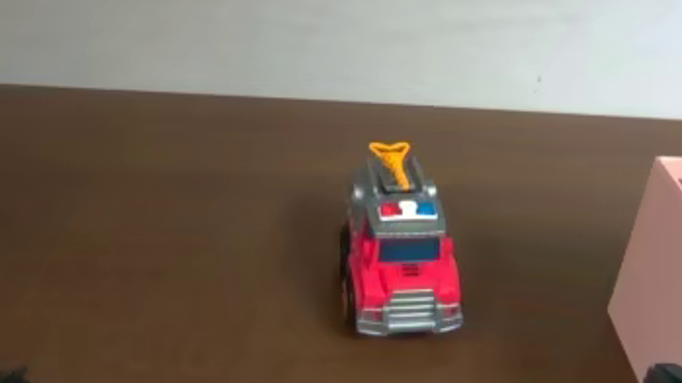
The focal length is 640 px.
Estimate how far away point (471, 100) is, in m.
0.620
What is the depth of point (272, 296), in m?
0.374
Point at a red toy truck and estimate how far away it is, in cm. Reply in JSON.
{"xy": [399, 264], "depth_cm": 33.6}
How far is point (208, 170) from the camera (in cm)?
50.2
